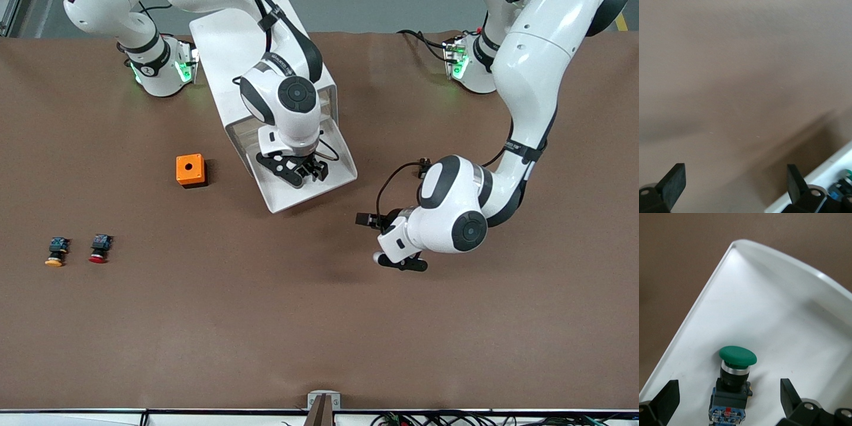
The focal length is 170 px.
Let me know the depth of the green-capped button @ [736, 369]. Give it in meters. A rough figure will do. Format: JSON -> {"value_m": 0.16}
